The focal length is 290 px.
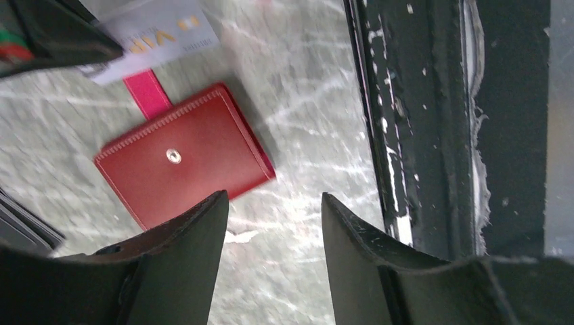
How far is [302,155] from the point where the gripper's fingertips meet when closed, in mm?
75

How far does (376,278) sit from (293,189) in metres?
0.167

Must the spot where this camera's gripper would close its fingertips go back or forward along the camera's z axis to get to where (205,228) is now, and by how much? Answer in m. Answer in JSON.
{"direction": "back", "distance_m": 0.042}

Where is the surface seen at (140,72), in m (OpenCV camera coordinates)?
(-0.097, -0.061, 0.194)

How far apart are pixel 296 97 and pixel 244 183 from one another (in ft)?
0.228

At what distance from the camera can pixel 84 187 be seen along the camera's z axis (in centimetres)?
22.1

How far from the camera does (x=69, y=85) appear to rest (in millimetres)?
196

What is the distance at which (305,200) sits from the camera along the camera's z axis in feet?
0.754

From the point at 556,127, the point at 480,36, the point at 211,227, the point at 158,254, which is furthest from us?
the point at 556,127

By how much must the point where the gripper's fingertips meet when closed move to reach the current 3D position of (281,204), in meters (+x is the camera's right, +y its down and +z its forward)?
(0.003, 0.014, 0.081)

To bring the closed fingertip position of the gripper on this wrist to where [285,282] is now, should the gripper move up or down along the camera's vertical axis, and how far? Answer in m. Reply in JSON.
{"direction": "down", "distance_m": 0.085}

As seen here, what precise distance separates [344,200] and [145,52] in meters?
0.171

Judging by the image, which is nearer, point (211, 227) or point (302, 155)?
point (211, 227)

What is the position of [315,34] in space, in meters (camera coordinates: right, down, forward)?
(0.019, -0.085, 0.191)

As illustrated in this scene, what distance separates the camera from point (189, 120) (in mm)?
190

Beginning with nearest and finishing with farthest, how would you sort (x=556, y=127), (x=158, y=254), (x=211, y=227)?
(x=158, y=254), (x=211, y=227), (x=556, y=127)

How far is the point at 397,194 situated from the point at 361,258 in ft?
0.564

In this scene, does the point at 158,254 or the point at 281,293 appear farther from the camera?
the point at 281,293

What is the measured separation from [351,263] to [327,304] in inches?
8.26

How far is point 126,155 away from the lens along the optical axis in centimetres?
19.6

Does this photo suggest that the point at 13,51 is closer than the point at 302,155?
Yes

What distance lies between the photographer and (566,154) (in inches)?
8.62

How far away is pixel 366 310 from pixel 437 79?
7.21 inches

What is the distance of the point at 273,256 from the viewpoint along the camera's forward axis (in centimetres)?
24.6

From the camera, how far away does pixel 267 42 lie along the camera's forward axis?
19.2 centimetres

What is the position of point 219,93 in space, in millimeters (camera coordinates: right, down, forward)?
(-42, -45, 186)

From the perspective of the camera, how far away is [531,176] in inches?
8.79
